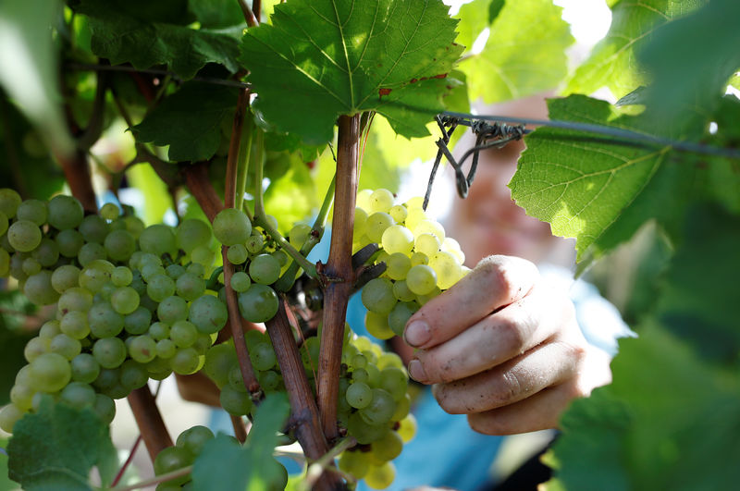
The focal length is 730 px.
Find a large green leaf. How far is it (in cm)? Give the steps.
Position in the image: (583, 171)
Opposite edges: (540, 219), (631, 117)
Span in the image = √((631 − 540)² + (219 − 117)²) = 137 px
True span ≈ 7.2 cm
Depth = focal length × true span ÷ span in the image = 730 × 7.2 ÷ 137 = 38.4 cm
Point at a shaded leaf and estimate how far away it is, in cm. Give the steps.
Position in the image: (190, 121)
Opposite edges: (141, 141), (236, 95)
Span in the image = √((236 − 141)² + (141 − 95)²) = 106 px
True span ≈ 6.1 cm
Depth = focal length × true span ÷ span in the image = 730 × 6.1 ÷ 106 = 42.0 cm
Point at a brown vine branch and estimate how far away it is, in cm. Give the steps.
Position in the image: (339, 270)
Opposite edges: (326, 434), (351, 117)
Span in the image = √((351 − 326)² + (434 − 117)²) = 318 px
True span ≈ 16.1 cm
Depth = focal length × true span ÷ span in the image = 730 × 16.1 ÷ 318 = 37.0 cm
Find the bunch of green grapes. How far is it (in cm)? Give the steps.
Position in the image: (403, 259)
Opposite edges: (388, 190), (401, 333)
Span in the image = √((401 − 388)² + (333 − 190)²) = 144 px
True span ≈ 7.7 cm
Depth = focal length × true span ÷ span in the image = 730 × 7.7 ÷ 144 = 39.0 cm
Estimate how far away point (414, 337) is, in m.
0.374
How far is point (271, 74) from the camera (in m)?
0.368
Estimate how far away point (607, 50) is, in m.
0.454
